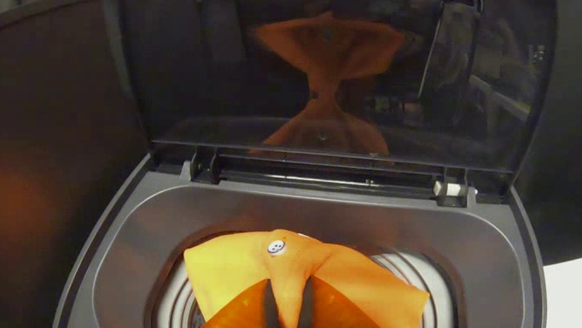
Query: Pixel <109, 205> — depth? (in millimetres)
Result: 219 mm
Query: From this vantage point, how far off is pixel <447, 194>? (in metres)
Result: 0.237 m
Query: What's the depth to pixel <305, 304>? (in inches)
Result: 4.3 in
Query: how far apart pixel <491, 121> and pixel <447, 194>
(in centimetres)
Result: 9.2 cm
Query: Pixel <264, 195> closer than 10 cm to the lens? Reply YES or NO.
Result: NO
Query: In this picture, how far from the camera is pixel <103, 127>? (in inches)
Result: 9.1 in
